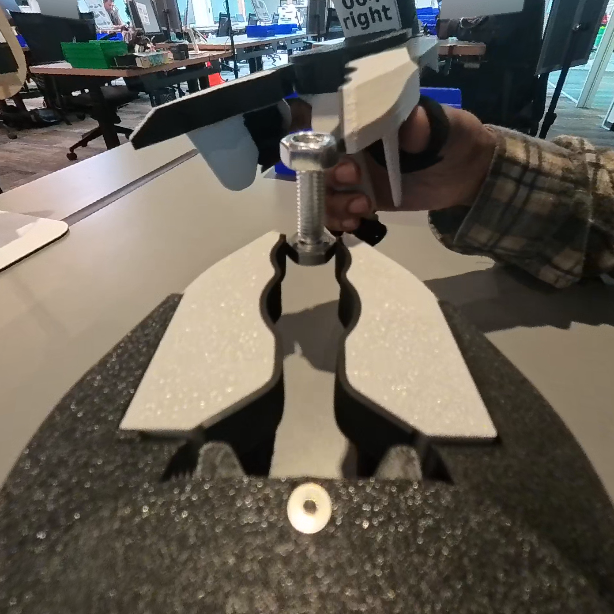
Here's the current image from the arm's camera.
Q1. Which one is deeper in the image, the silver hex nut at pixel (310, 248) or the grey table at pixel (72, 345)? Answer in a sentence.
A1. Ranking the grey table at pixel (72, 345) and the silver hex nut at pixel (310, 248) by depth, the farther comes out as the grey table.

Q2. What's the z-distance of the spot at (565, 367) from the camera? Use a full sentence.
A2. The camera's distance to the spot at (565, 367) comes out to 0.254 m.

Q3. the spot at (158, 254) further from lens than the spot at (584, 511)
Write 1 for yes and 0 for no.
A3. 1

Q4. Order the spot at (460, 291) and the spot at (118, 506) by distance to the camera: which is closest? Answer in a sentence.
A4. When the spot at (460, 291) and the spot at (118, 506) are compared by distance to the camera, the closer is the spot at (118, 506).

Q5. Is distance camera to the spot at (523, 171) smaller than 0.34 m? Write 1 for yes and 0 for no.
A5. 1

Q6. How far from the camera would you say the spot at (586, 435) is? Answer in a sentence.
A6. Along the camera's viewing axis, the spot at (586, 435) is 0.218 m out.

